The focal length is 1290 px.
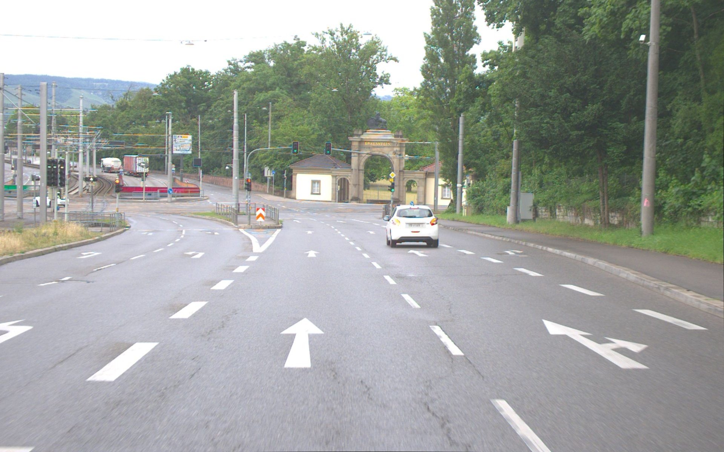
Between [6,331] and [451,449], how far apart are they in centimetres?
913

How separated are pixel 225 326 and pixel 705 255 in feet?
61.8

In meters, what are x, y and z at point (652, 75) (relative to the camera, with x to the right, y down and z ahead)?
(11.23, -5.57, 49.56)

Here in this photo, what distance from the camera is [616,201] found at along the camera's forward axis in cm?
5121

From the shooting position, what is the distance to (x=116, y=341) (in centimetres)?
1481

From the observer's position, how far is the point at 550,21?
62.6 m

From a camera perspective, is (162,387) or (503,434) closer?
(503,434)

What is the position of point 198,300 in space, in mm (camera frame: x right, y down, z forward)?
(-2655, 1286, 21290)

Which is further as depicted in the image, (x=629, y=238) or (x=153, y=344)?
(x=629, y=238)

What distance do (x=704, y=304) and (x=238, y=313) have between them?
275 inches

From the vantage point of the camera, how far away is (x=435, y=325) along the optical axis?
54.9 feet

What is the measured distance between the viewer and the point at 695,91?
157 ft

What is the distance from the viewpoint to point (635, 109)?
49.4 metres

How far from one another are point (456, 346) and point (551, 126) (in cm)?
3601

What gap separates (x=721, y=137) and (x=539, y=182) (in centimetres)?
3071

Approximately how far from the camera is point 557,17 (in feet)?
207

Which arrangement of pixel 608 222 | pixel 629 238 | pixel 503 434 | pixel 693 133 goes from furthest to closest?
pixel 608 222
pixel 693 133
pixel 629 238
pixel 503 434

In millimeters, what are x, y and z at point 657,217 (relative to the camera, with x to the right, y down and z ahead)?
(9236, -111, 40096)

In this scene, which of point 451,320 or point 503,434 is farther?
point 451,320

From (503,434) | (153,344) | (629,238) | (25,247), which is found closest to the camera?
(503,434)

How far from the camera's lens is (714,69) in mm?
47464

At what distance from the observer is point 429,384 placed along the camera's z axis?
1129 centimetres

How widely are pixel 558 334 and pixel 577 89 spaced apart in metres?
35.2
